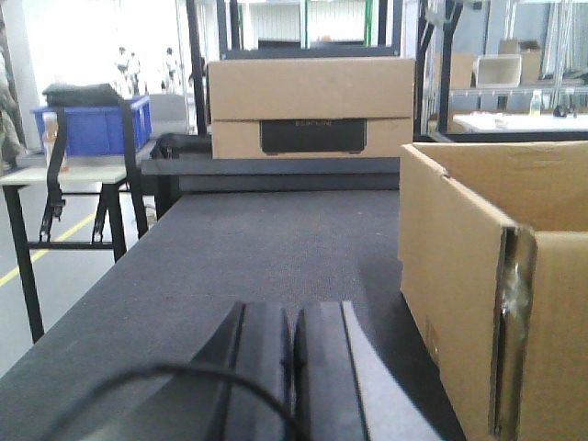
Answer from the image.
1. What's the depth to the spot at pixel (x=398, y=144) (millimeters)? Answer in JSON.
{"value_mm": 1026}
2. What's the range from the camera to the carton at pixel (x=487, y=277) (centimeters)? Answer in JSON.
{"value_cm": 28.0}
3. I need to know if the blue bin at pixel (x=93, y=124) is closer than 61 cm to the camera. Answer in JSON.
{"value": false}
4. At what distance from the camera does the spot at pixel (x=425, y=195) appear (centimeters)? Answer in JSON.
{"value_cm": 42.7}
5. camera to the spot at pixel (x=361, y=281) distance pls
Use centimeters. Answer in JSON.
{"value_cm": 62.2}
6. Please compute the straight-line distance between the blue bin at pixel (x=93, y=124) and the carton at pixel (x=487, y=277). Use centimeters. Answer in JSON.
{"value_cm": 142.2}
